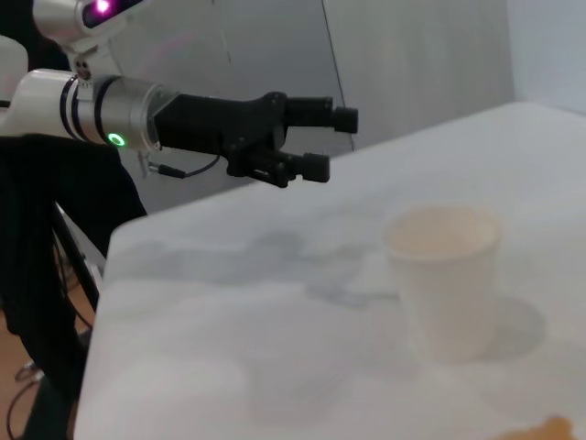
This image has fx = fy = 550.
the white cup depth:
37.9 cm
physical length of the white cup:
10.3 cm
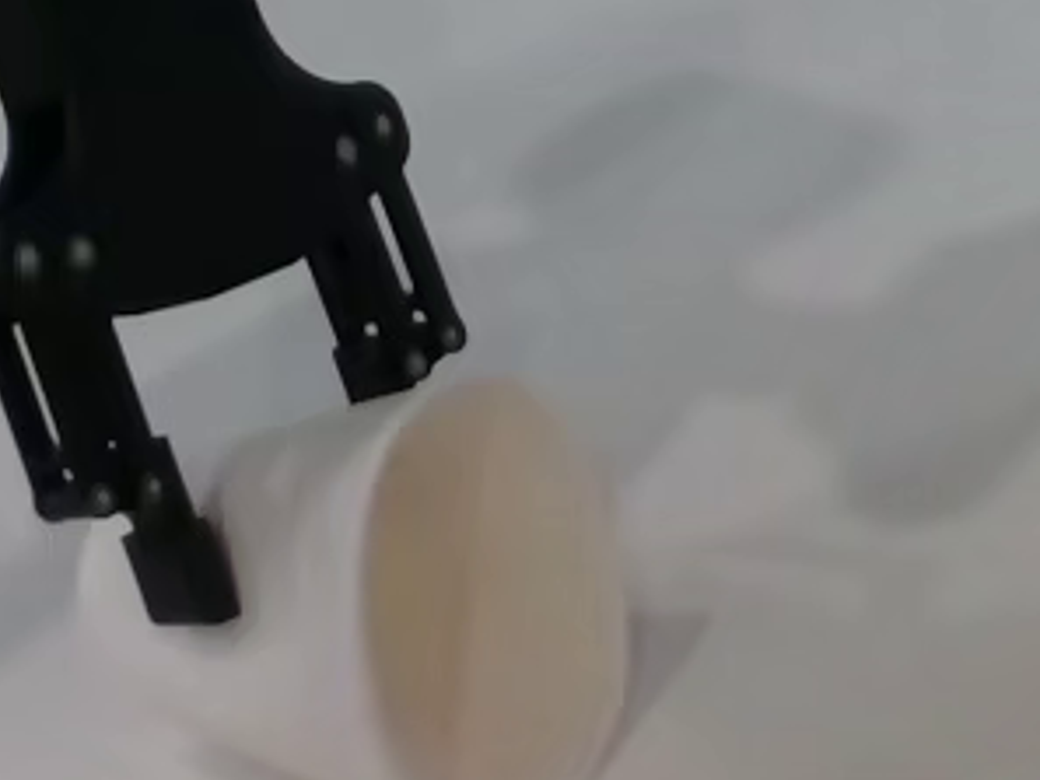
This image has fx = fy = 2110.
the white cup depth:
35.3 cm
